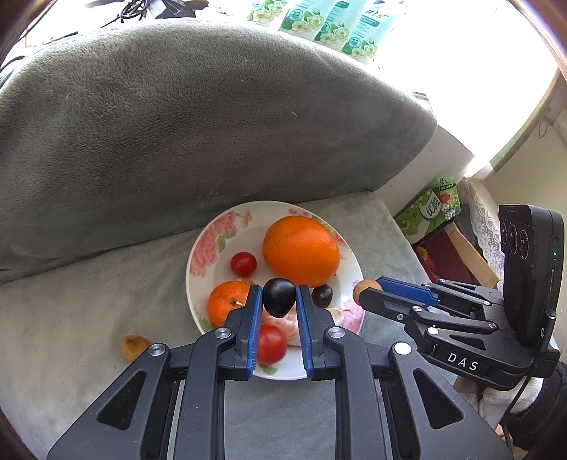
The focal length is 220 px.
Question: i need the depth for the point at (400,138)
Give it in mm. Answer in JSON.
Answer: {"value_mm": 239}

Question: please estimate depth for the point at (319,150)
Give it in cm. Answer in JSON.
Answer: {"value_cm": 20.7}

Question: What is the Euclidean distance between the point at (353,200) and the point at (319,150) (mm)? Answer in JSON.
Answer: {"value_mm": 154}

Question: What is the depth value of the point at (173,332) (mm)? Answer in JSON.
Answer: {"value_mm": 163}

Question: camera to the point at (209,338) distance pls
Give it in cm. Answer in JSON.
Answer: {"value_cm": 7.5}

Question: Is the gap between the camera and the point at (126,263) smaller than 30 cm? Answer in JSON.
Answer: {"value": true}

